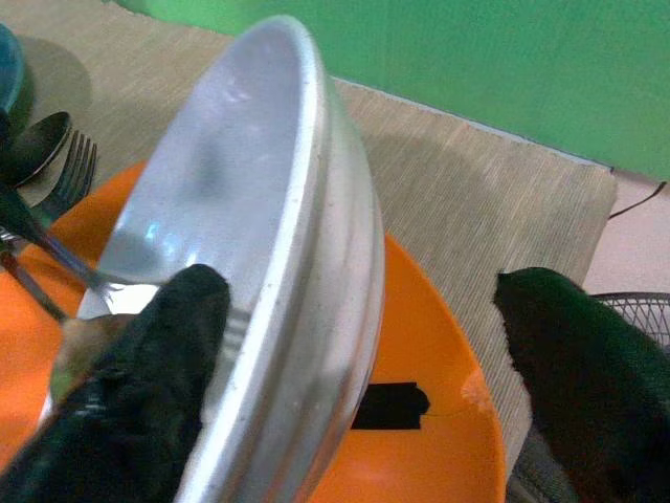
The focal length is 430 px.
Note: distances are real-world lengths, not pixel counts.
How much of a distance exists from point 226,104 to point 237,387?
147 millimetres

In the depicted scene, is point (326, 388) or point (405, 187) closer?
point (326, 388)

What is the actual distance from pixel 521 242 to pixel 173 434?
17.3 centimetres

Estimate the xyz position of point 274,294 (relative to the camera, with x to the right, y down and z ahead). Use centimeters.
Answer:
(-1.0, 0.7, 6.7)

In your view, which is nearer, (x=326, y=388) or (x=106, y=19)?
(x=326, y=388)

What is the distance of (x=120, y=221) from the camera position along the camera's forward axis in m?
0.20

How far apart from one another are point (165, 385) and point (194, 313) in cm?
1.6

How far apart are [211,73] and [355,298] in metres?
0.14

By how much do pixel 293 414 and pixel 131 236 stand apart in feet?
0.49

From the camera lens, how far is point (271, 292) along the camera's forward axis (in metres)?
0.07

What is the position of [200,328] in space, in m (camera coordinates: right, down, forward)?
(-0.026, 0.016, 0.082)

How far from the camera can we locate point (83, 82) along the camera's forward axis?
30.7 cm

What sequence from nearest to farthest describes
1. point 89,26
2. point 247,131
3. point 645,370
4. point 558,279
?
point 645,370
point 558,279
point 247,131
point 89,26

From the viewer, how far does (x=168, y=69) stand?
30.8 cm

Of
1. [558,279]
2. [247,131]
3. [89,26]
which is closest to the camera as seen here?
[558,279]

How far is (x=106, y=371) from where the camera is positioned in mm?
63

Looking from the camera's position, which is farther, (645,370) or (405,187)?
(405,187)

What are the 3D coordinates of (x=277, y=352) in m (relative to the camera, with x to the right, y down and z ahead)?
(-0.009, 0.017, 0.068)

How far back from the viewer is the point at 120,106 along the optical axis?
289 mm

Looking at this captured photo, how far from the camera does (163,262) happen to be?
0.593 feet

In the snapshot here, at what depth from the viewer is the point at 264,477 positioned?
78 millimetres

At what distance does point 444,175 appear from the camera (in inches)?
8.71
